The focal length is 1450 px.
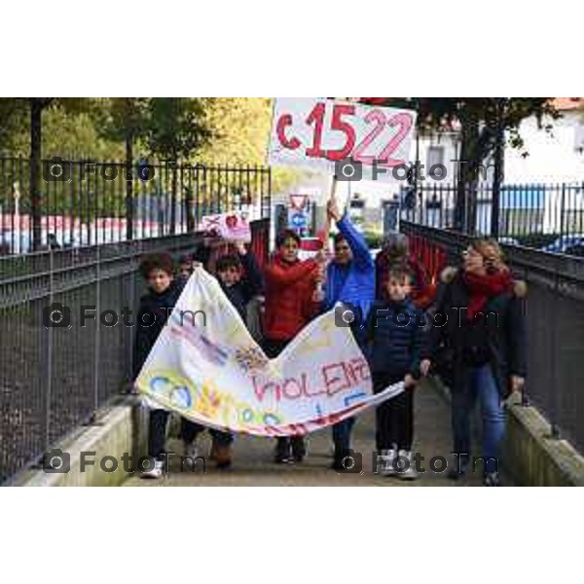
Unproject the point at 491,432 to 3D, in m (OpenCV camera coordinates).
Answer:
(1.30, 0.92, 9.51)

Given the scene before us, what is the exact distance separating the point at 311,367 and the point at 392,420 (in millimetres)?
698

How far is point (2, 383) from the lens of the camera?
749 cm

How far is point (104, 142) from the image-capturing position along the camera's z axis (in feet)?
97.0

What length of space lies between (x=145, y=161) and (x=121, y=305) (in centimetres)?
795

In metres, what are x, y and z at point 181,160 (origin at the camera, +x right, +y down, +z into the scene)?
(-1.86, -2.22, 24.39)

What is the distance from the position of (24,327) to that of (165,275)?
7.34 ft

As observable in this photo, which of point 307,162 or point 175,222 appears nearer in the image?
point 307,162

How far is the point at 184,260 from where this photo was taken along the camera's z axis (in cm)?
1331

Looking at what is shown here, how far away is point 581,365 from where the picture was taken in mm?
8922

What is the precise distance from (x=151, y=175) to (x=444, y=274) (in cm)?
405

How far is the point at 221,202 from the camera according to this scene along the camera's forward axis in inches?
749

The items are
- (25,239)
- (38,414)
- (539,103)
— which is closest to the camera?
(38,414)

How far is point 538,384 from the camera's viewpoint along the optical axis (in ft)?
34.2

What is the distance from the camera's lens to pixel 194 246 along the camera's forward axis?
14.6 metres

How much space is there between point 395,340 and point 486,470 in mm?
1055

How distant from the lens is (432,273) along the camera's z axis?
18.9 metres

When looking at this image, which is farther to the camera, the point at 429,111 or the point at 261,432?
the point at 429,111

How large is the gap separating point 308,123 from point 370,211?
54939 millimetres

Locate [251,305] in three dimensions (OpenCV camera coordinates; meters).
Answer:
(-0.49, 0.16, 17.44)

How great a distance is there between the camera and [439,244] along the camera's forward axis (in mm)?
17562

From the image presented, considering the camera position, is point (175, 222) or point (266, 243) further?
point (266, 243)

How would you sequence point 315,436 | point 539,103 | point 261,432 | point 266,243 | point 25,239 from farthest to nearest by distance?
point 266,243 → point 539,103 → point 25,239 → point 315,436 → point 261,432
